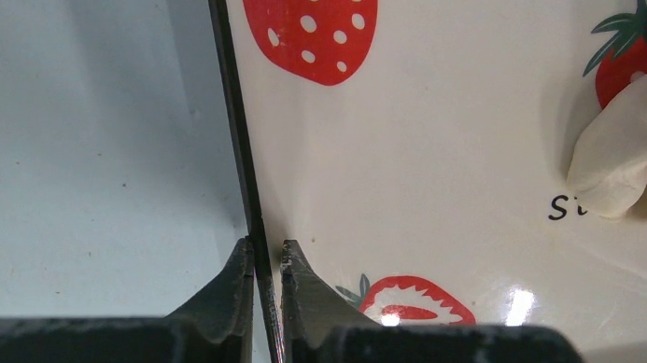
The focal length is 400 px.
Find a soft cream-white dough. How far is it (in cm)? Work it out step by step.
Position in the image: (614, 146)
Edge pixels: (598, 215), (633, 81)
Span in pixels = sqrt((633 - 598)^2 + (215 - 81)^2) = 138 px
Physical span: about 4.9 cm
Distance = focal length * physical span / span in pixels = 400 * 4.9 / 138 = 14.2 cm
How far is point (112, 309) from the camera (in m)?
0.17
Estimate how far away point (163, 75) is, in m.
0.14
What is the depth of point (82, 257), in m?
0.16
